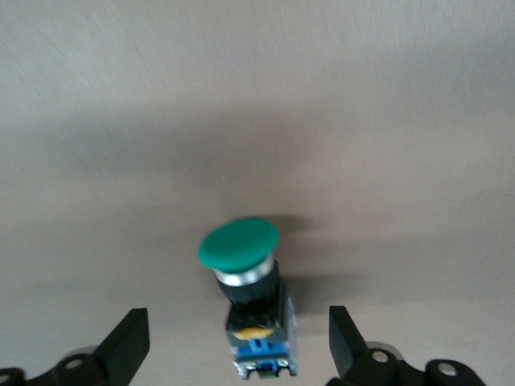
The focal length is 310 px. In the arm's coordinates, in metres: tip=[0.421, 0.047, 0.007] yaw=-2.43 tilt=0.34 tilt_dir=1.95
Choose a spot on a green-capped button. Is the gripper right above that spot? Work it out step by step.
Green-capped button: pixel (245, 302)
Spot straight below the gripper: (240, 314)
Offset right in the picture ≈ 0.005 m
Offset up in the picture ≈ 0.018 m
Picture right, in the arm's axes = (cos(yaw), sin(yaw)) = (cos(-2.43), sin(-2.43)) = (-0.757, -0.653)
Picture up, in the arm's axes = (-sin(yaw), cos(yaw)) = (0.653, -0.757)
Move = offset right · picture right + offset up · picture up = 0.005 · (-0.757, -0.653) + 0.018 · (0.653, -0.757) = (0.008, -0.017) m
Target = tip + move = (0.421, 0.047) + (0.008, -0.017) = (0.429, 0.030) m
Length of the move = √(0.008² + (-0.017)²) = 0.019 m
Lined up (within 0.02 m)? 0.019 < 0.02, so yes
